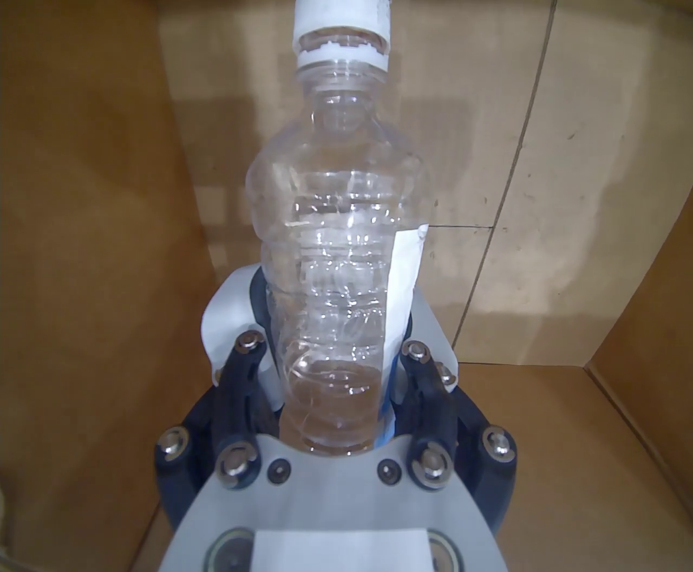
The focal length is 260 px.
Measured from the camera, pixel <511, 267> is 16.1 cm away.
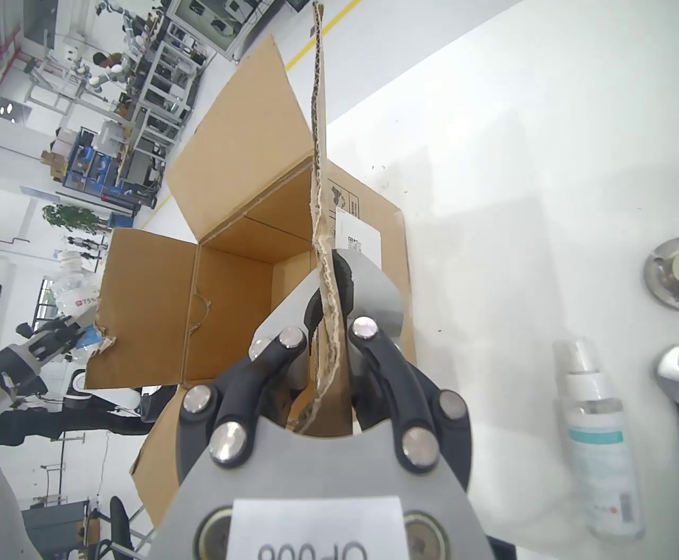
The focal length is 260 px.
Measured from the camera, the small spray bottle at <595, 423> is 18.4 cm away.
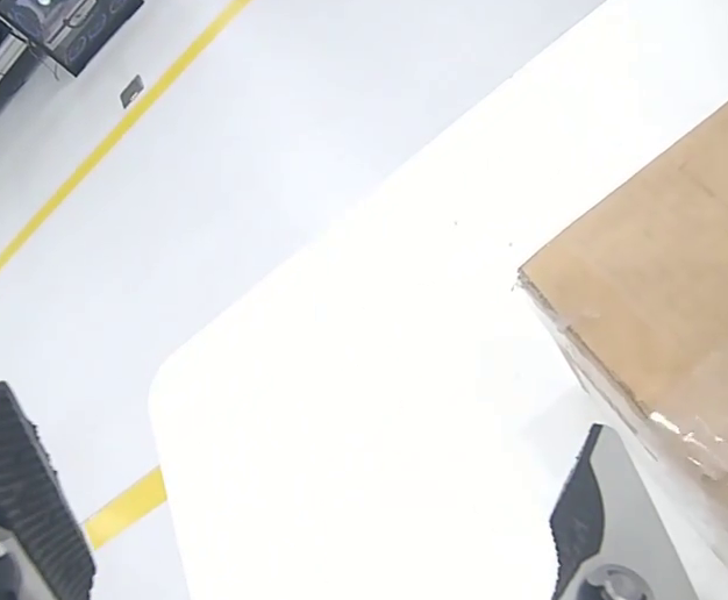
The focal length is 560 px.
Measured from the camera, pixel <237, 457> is 49.2 cm away.
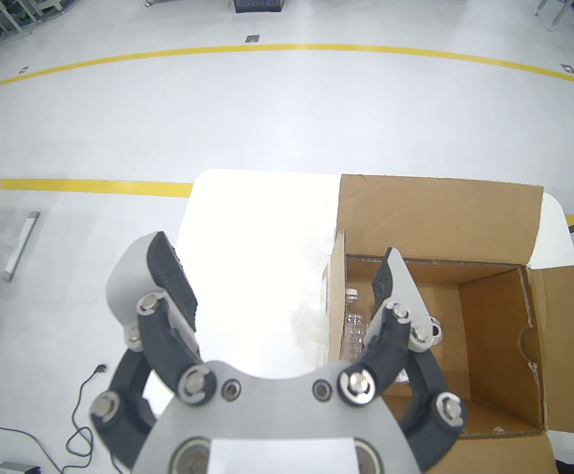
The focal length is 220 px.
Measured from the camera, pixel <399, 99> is 148.0 cm away.
